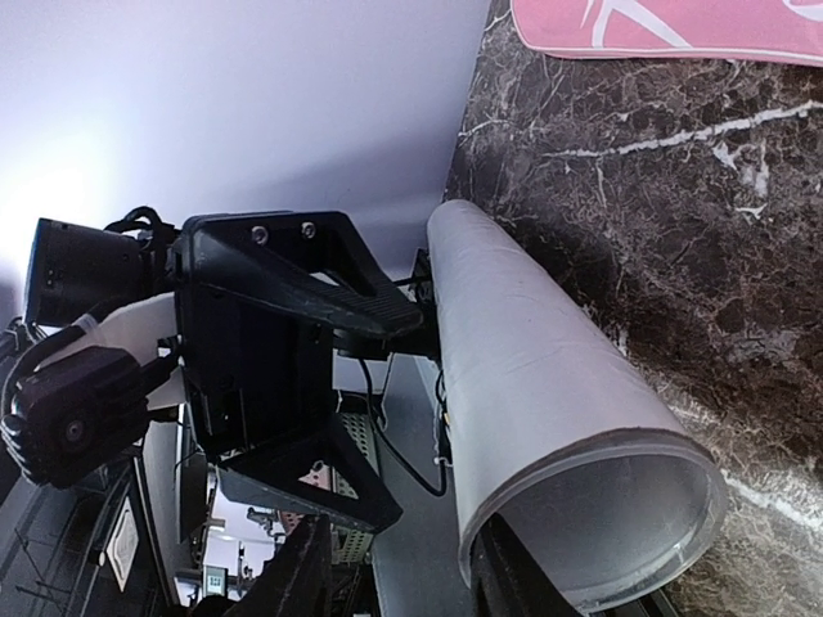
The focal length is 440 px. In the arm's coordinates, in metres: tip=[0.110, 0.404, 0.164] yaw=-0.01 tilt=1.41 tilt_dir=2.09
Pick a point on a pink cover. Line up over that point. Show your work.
Pink cover: at (596, 25)
Where the gripper would land: (589, 523)
Gap right in the image ≈ 0.047 m
Gap up in the image ≈ 0.315 m
Image right, in the arm's axes = (cos(yaw), sin(yaw)) = (cos(-0.01), sin(-0.01)) = (1.000, -0.010)
Image up, in the arm's axes = (-sin(yaw), cos(yaw)) = (0.010, 1.000)
Move = gap right × image right + gap up × image up = 0.047 × (1.000, -0.010) + 0.315 × (0.010, 1.000) = (0.050, 0.315) m
Goal = tip + move = (0.110, 0.404) + (0.050, 0.315) = (0.160, 0.719) m
Distance to move = √(0.050² + 0.315²) = 0.319 m
Lined up already (within 0.02 m)? 0.319 ≥ 0.02, so no
